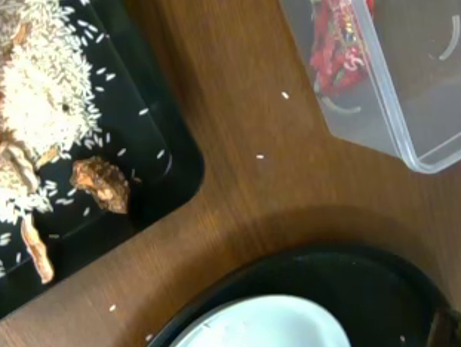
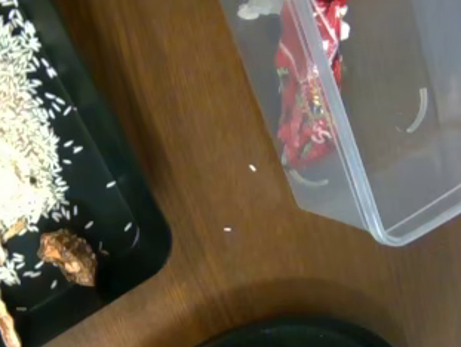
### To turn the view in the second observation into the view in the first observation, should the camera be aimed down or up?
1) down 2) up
1) down

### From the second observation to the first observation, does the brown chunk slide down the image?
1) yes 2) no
2) no

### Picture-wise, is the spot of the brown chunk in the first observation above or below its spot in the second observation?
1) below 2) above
2) above

